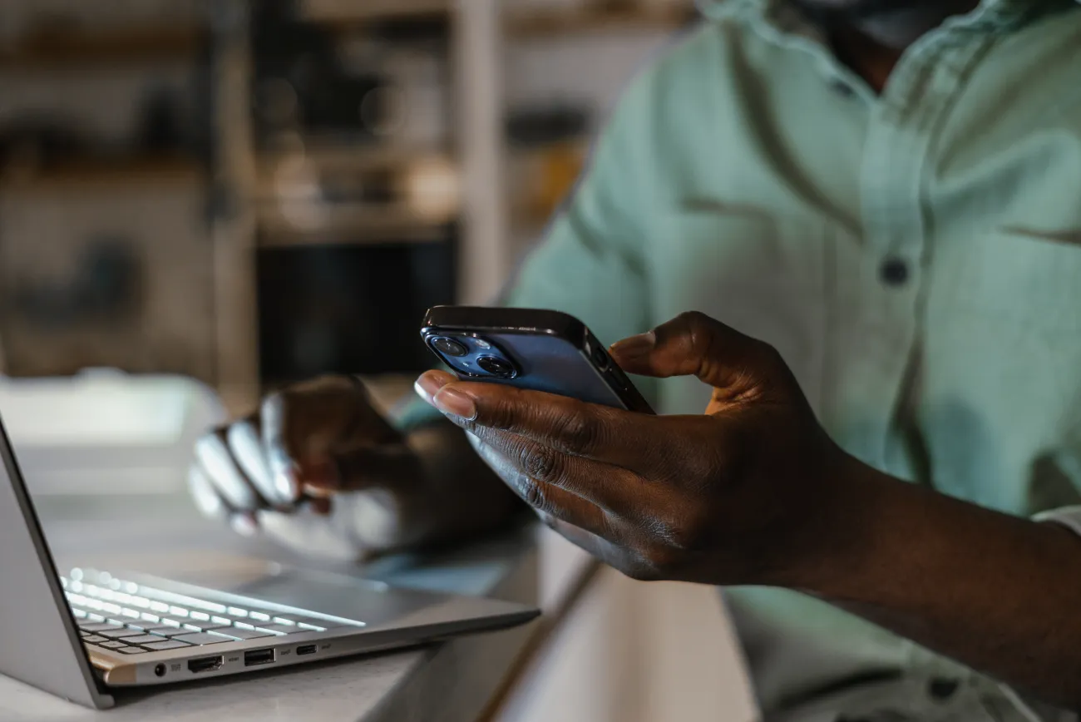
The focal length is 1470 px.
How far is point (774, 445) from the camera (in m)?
0.605
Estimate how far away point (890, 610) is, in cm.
70.6
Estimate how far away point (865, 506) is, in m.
0.671
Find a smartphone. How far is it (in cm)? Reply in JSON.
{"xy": [529, 353], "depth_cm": 56.4}
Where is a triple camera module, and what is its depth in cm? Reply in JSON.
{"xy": [474, 357], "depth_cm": 58.3}
